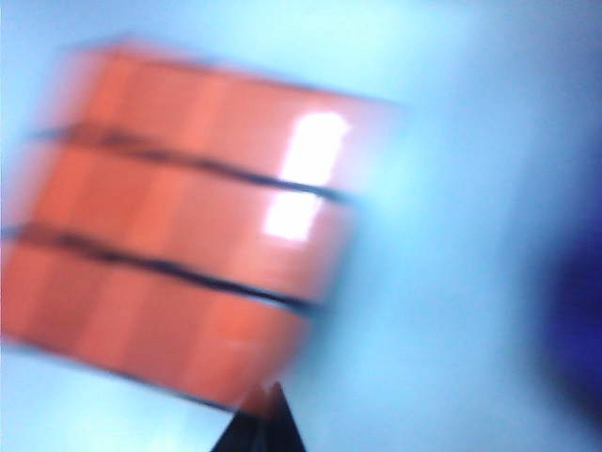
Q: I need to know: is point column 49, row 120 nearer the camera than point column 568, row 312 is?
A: No.
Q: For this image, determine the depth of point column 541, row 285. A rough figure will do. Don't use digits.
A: Twelve centimetres.
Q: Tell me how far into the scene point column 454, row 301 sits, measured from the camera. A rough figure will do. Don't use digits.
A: Twelve centimetres.
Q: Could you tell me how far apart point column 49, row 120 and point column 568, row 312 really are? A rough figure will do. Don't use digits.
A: Eighteen centimetres.
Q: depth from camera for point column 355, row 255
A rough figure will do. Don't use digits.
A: Thirteen centimetres.
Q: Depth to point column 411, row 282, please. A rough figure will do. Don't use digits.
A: Thirteen centimetres.
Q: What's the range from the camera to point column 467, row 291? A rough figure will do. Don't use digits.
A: Twelve centimetres.
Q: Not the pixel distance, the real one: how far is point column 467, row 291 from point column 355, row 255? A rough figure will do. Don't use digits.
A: Three centimetres.
